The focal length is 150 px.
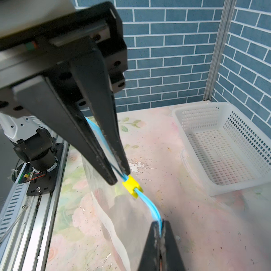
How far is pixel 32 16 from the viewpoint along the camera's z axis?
9.0cm

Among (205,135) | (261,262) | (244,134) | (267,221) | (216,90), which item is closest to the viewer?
(261,262)

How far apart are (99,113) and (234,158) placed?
552 mm

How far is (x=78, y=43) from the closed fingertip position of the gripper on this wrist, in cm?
11.2

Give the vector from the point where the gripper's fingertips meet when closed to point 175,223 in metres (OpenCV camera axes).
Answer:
(0.091, 0.165, 0.293)

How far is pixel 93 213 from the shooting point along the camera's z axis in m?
0.431

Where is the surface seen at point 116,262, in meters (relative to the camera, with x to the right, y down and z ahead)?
(-0.039, 0.262, 0.335)

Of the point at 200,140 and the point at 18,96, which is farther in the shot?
the point at 200,140

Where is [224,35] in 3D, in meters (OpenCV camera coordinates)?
(0.402, -0.421, 0.649)

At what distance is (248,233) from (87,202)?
44.1 cm

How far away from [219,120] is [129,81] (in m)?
0.440

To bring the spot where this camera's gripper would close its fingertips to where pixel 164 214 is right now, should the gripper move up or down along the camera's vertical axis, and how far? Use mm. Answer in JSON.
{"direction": "down", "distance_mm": 150}

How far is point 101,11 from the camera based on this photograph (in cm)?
9.7

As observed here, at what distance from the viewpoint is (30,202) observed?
1.555ft

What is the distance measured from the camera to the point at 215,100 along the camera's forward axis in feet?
2.564

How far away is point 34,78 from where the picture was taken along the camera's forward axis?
0.088 meters

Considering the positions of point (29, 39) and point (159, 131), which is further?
point (159, 131)

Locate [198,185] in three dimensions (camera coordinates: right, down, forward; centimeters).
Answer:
(20.0, 14.7, 45.3)

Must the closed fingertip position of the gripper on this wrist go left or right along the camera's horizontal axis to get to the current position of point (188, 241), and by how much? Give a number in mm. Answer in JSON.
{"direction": "right", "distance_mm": 118}

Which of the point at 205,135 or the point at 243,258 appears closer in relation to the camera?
the point at 243,258

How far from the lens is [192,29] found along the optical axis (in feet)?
2.114

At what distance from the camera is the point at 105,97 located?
0.100m

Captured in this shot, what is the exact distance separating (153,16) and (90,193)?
0.641 meters

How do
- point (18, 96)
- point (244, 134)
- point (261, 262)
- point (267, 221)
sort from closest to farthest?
1. point (18, 96)
2. point (261, 262)
3. point (267, 221)
4. point (244, 134)

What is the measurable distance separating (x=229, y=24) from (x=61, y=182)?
87.6 centimetres

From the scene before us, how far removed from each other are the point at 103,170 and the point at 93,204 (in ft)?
1.284

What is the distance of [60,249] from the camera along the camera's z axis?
14.95 inches
